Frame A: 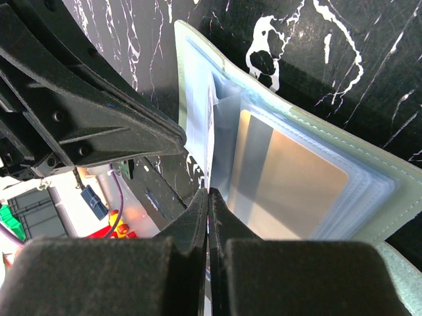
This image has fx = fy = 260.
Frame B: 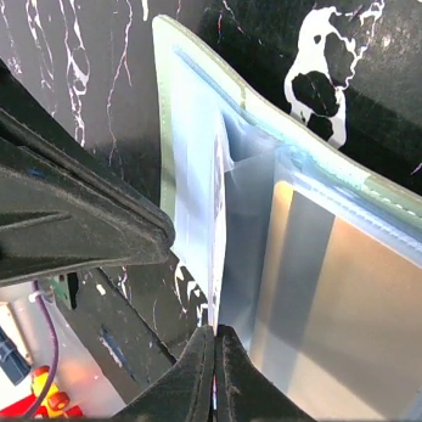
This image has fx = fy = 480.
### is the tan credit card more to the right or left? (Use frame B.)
Right

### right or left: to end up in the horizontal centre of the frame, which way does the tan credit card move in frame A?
Left

